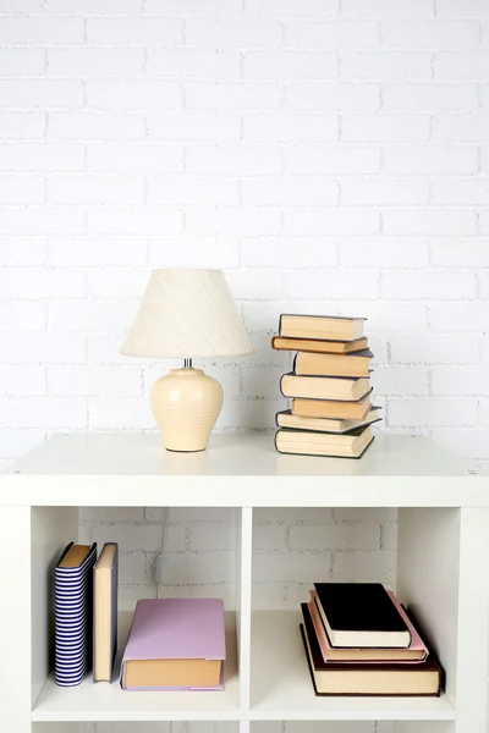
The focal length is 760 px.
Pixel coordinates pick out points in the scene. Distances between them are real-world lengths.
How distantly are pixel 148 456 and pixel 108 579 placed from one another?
26 centimetres

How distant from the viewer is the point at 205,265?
1851 mm

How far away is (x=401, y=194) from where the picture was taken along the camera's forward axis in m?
1.86

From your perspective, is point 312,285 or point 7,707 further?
point 312,285

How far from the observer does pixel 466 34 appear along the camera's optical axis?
185 centimetres

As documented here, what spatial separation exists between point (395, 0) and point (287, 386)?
1007 millimetres

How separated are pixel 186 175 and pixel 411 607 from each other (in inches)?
45.0

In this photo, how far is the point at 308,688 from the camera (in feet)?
4.91

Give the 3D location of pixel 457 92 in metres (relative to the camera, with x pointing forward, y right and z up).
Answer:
(1.85, 0.52, 0.67)

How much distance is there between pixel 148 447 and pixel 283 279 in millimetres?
538

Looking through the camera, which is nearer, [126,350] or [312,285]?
[126,350]

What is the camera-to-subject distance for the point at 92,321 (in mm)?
1856

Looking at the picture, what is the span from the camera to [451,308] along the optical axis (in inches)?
73.9

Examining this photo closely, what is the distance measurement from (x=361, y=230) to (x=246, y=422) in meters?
0.55

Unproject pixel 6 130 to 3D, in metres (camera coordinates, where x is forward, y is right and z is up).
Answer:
(1.82, -0.57, 0.57)

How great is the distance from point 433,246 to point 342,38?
1.81 feet

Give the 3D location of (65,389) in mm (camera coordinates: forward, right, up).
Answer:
(1864, -441, -56)

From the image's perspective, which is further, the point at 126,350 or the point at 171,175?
the point at 171,175

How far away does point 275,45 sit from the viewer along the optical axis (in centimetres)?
184

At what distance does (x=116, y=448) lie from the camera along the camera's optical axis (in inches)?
64.6

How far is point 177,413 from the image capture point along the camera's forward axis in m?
1.56
